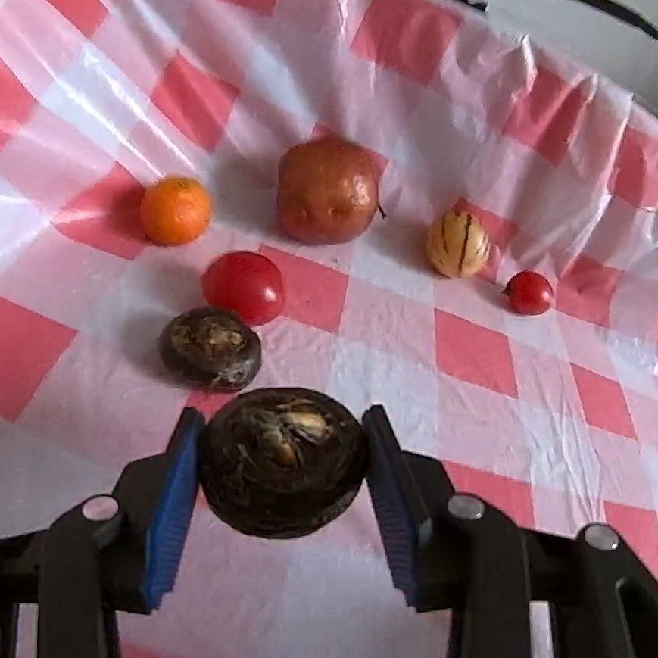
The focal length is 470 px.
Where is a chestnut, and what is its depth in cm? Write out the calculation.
Pixel: (210, 347)
Edge pixels: (170, 322), (257, 374)
Size in pixels = sqrt((257 - 170)^2 + (374 - 322)^2) = 101 px
Actual size ≈ 4.1 cm
Distance = focal length * actual size / size in pixels = 470 * 4.1 / 101 = 19.1 cm
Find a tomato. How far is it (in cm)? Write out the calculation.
Pixel: (243, 286)
Edge pixels: (208, 266), (284, 304)
Size in pixels = sqrt((284 - 208)^2 + (304 - 266)^2) = 85 px
Actual size ≈ 3.9 cm
Distance = focal length * actual size / size in pixels = 470 * 3.9 / 85 = 21.6 cm
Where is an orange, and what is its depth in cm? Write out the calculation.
Pixel: (175, 210)
Edge pixels: (138, 211), (213, 211)
Size in pixels = 213 - 138 = 75 px
Actual size ≈ 4.1 cm
Distance = focal length * actual size / size in pixels = 470 * 4.1 / 75 = 25.7 cm
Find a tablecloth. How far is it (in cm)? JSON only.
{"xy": [478, 353], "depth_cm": 26.1}
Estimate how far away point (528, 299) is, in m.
0.30
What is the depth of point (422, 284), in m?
0.30
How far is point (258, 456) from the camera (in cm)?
10.3
